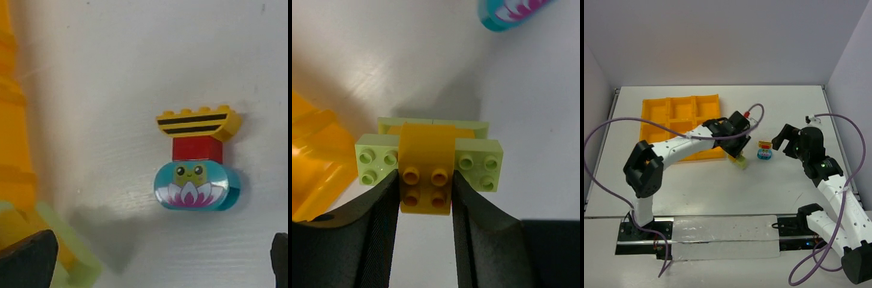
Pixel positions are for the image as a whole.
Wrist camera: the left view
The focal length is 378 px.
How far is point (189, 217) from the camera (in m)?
0.325
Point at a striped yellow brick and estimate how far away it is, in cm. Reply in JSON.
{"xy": [197, 122], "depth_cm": 29.2}
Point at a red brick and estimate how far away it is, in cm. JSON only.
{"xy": [197, 150], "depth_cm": 29.1}
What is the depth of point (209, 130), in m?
0.287
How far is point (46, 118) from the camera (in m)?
0.401
